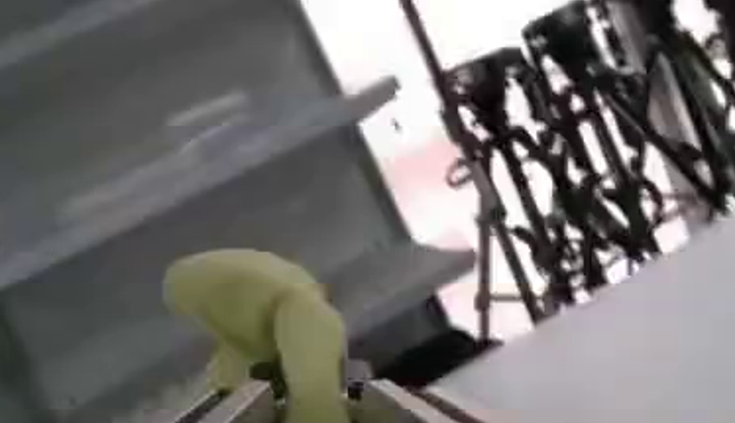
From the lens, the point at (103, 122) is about 1.4 metres away.
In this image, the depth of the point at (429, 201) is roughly 1.7 metres.
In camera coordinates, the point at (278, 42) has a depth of 1.5 metres.
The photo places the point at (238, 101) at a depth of 1.5 metres.
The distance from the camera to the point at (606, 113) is 1.7 metres.
